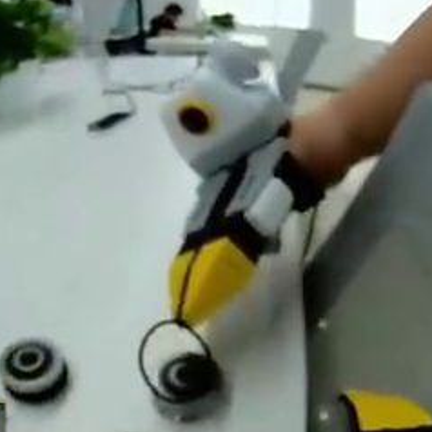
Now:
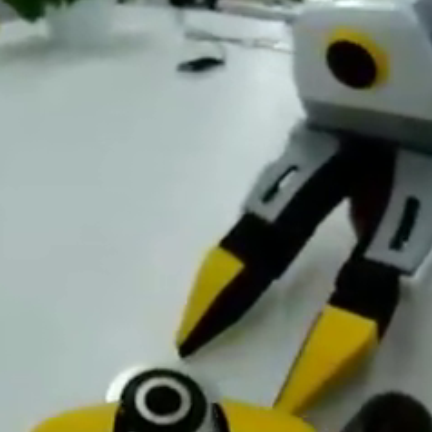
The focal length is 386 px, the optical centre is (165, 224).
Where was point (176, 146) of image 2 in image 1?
[73, 198]
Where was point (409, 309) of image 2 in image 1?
[236, 295]
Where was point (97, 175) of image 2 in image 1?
[11, 229]
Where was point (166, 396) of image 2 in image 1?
[31, 355]
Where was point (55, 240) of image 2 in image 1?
out of view
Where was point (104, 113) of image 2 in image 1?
[22, 178]
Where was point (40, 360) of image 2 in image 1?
out of view
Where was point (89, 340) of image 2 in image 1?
out of view
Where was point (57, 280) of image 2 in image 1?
out of view
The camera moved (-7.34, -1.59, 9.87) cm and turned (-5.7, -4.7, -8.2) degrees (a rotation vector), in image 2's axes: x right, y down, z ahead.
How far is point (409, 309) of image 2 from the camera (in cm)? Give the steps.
Match in image 1: (236, 295)
Lens distortion: too large to triangulate
Depth: about 19.4 cm
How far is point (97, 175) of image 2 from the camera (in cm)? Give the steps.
Match in image 1: (11, 229)
Lens distortion: too large to triangulate
Depth: about 29.3 cm
